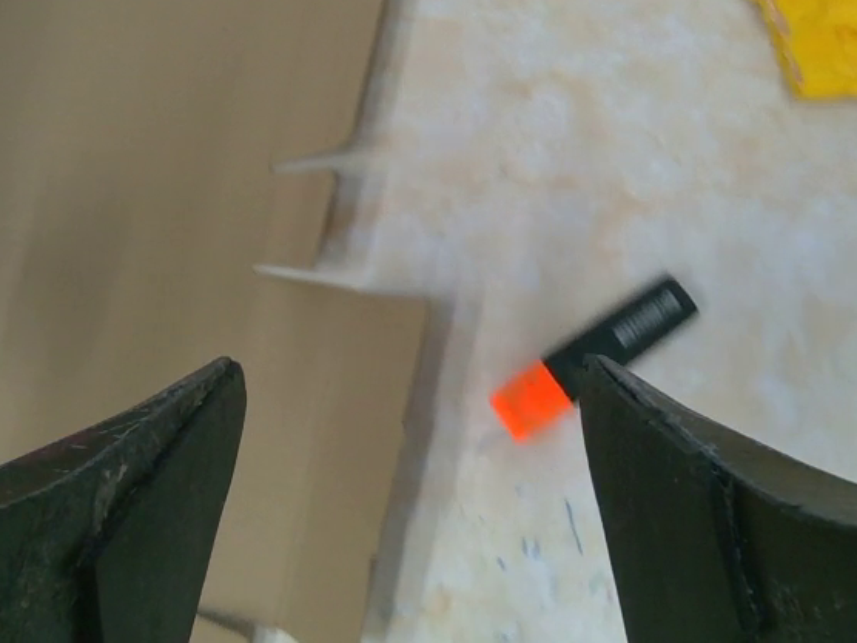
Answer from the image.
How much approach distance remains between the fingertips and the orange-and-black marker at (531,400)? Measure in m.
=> 0.077m more.
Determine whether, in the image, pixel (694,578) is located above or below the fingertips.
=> Pixel (694,578) appears below the fingertips in the image.
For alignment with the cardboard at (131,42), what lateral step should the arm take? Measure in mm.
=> 187mm left, more or less.
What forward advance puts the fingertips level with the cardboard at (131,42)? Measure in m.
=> Estimated 0.311m.
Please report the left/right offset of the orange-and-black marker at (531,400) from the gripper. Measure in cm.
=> About 5.2cm right.
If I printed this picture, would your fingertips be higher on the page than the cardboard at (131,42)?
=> No.
